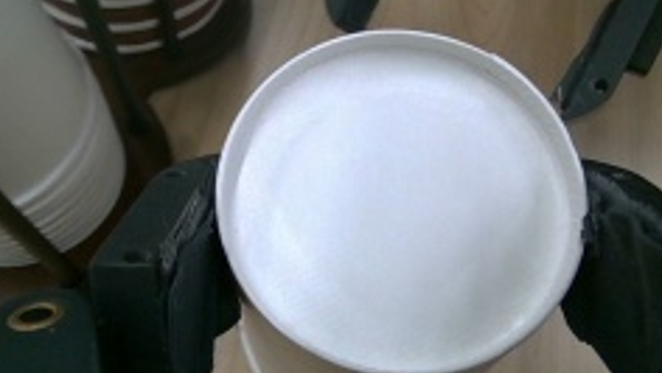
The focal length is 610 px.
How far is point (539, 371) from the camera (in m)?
0.227
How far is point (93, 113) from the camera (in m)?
0.192
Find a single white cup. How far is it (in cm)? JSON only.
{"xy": [396, 236], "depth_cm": 8.6}
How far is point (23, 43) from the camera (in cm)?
15.4
